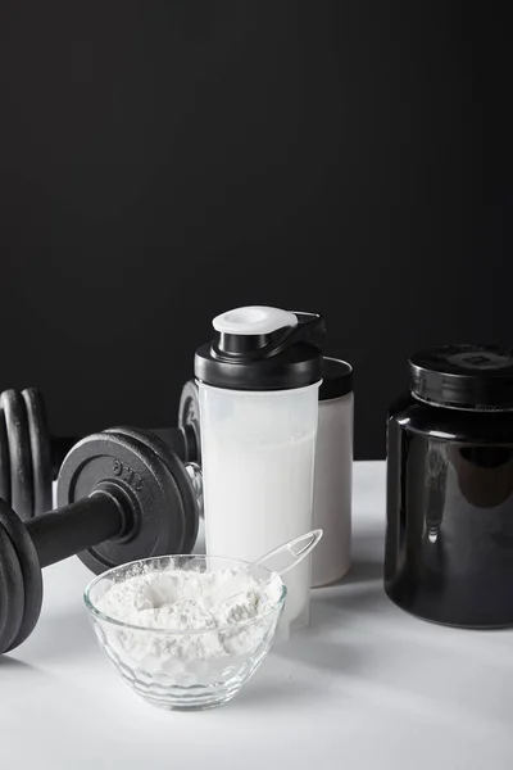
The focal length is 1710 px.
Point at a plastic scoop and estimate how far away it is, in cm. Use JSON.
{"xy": [275, 561], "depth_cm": 116.1}
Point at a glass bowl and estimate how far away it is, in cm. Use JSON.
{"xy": [184, 651], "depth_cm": 104.9}
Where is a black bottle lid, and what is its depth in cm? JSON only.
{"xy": [262, 350], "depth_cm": 112.9}
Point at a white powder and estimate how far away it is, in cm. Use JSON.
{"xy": [185, 615], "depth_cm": 107.3}
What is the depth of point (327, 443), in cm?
124.4
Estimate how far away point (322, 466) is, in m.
1.25
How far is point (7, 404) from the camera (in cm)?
141.1
